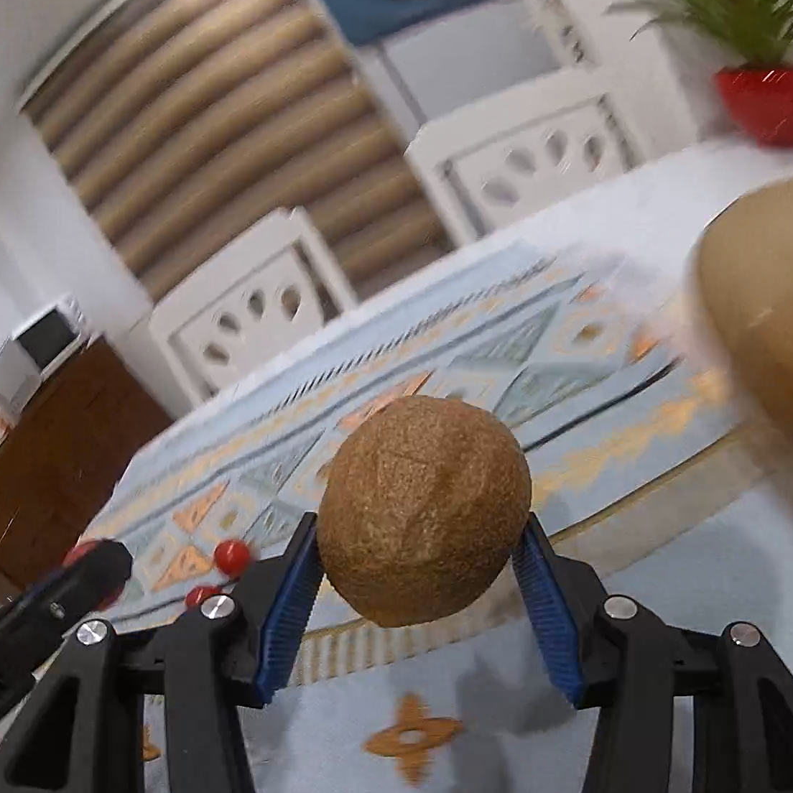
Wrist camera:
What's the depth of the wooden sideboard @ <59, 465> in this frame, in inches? 45.3 inches
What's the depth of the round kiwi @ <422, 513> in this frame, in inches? 3.7 inches
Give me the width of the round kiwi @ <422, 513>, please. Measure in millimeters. 50 millimeters
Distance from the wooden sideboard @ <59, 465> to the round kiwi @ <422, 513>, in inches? 64.2 inches
